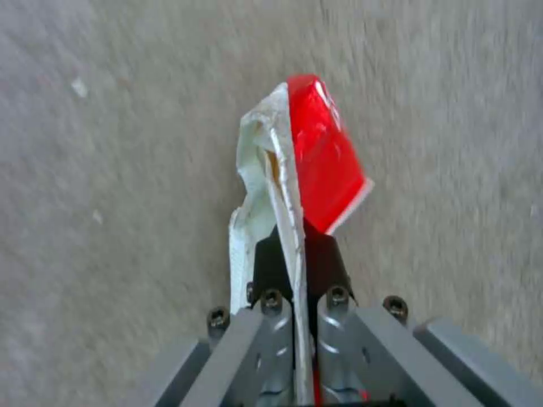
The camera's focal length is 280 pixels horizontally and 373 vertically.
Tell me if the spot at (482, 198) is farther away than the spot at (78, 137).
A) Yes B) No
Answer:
A
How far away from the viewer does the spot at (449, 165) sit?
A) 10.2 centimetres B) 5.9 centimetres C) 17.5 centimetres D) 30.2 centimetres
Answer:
C
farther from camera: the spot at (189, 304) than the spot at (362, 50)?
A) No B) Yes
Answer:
A
